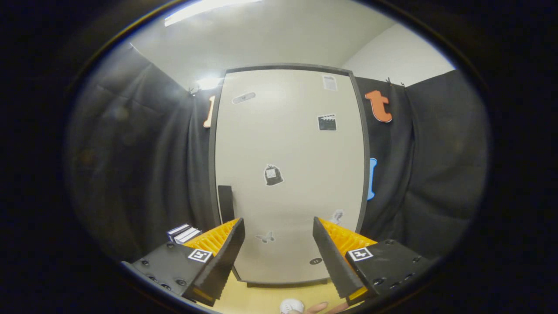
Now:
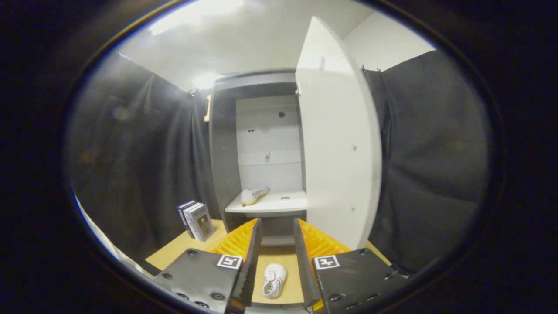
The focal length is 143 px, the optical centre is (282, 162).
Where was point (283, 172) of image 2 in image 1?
[287, 190]
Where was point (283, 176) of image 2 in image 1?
[287, 195]
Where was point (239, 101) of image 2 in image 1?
hidden
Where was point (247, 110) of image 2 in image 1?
hidden
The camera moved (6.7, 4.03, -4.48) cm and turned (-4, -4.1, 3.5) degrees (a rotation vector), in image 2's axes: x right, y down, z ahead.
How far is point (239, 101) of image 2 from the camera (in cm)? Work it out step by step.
In image 1: hidden, so can't triangulate
Depth by eye ≈ 60.7 cm
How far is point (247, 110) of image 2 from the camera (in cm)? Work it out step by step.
In image 1: hidden, so can't triangulate
Depth by eye ≈ 61.0 cm
